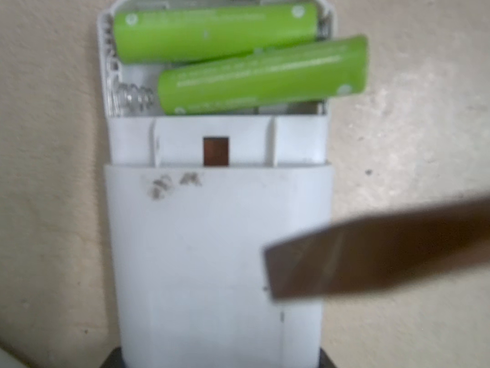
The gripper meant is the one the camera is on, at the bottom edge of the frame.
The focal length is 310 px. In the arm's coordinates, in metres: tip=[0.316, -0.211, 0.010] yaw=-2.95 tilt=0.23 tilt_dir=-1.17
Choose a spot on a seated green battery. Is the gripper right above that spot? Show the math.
Seated green battery: at (215, 32)
Going straight down, the gripper lands at: (214, 367)
Gap right in the picture: about 0.000 m
Gap up in the picture: about 0.086 m
Picture right, in the arm's axes = (cos(yaw), sin(yaw)) = (cos(-2.95), sin(-2.95)) = (-0.982, -0.190)
Picture up, in the arm's axes = (-sin(yaw), cos(yaw)) = (0.190, -0.982)
Move = gap right * picture right + gap up * picture up = 0.000 * (-0.982, -0.190) + 0.086 * (0.190, -0.982) = (0.016, -0.084) m
Target = tip + move = (0.316, -0.211) + (0.016, -0.084) = (0.332, -0.295) m
Length of the move = sqrt(0.016^2 + (-0.084)^2) = 0.086 m
Lined up (within 0.02 m)? 0.086 >= 0.02, so no
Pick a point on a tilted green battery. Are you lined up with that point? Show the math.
Tilted green battery: at (262, 78)
Going straight down, the gripper lands at: (214, 367)
Gap right in the picture: about 0.011 m
Gap up in the picture: about 0.077 m
Picture right, in the arm's axes = (cos(yaw), sin(yaw)) = (cos(-2.95), sin(-2.95)) = (-0.982, -0.190)
Picture up, in the arm's axes = (-sin(yaw), cos(yaw)) = (0.190, -0.982)
Move = gap right * picture right + gap up * picture up = 0.011 * (-0.982, -0.190) + 0.077 * (0.190, -0.982) = (0.004, -0.078) m
Target = tip + move = (0.316, -0.211) + (0.004, -0.078) = (0.320, -0.289) m
Length of the move = sqrt(0.004^2 + (-0.078)^2) = 0.078 m
Lined up (within 0.02 m)? 0.078 >= 0.02, so no
